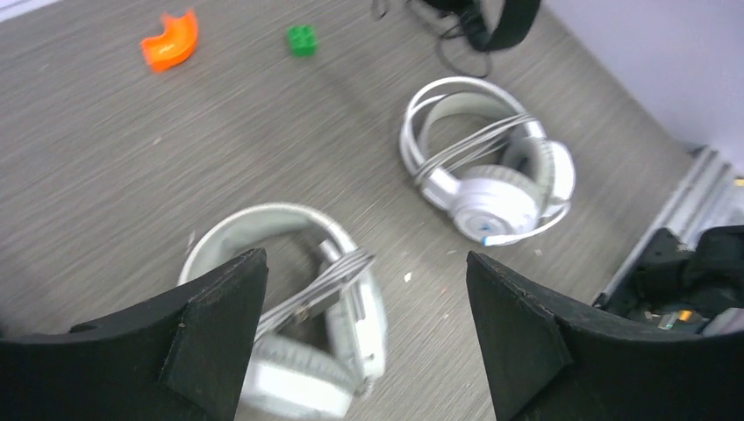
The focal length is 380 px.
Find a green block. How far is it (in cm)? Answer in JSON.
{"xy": [301, 34], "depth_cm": 48.6}
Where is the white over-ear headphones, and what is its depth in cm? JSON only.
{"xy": [507, 202], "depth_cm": 39.5}
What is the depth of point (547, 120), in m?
0.571
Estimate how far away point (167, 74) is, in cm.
44.6
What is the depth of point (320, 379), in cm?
30.2
